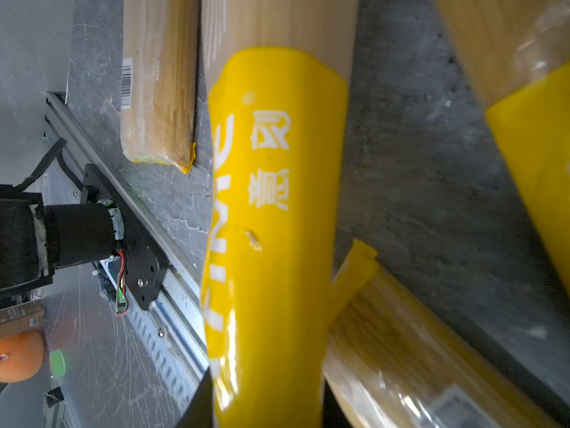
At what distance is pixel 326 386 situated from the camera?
7.2 cm

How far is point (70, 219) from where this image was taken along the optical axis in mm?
228

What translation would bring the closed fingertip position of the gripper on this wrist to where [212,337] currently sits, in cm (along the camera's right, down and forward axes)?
(-0.9, -2.2, -3.6)

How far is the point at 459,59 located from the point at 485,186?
5.2 centimetres

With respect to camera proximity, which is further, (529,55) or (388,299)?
(388,299)

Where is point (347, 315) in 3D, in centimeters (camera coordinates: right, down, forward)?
(2.9, 4.6, 11.8)

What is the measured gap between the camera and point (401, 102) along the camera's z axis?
0.122 m

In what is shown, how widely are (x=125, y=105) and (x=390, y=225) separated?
0.752ft

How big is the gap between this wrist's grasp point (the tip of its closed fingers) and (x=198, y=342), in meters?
0.160

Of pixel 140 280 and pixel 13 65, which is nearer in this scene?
pixel 140 280

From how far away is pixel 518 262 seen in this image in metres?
0.106

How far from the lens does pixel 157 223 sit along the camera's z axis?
246mm

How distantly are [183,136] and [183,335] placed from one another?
0.178 m

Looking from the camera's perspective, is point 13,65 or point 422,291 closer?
point 422,291

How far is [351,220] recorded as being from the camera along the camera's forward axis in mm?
139

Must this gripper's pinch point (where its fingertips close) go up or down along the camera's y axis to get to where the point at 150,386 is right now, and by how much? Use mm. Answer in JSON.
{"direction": "down", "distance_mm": 139}

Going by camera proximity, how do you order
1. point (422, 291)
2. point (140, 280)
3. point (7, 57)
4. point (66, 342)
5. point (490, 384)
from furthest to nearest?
point (66, 342) → point (7, 57) → point (140, 280) → point (422, 291) → point (490, 384)

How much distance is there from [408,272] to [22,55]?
595mm

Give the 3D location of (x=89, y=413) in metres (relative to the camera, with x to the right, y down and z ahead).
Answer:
(-0.337, 0.323, 0.386)

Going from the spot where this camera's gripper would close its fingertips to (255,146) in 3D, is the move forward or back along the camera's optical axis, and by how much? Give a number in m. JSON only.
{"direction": "back", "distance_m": 0.032}

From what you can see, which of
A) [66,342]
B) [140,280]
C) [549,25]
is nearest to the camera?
[549,25]

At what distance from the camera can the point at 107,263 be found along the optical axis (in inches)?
11.10

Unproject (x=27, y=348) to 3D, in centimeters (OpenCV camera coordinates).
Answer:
(-54.6, 26.7, 46.4)

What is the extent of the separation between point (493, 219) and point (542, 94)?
4.7 centimetres

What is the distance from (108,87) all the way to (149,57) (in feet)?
0.488

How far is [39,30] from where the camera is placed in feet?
1.145

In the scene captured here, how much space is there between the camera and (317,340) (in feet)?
0.192
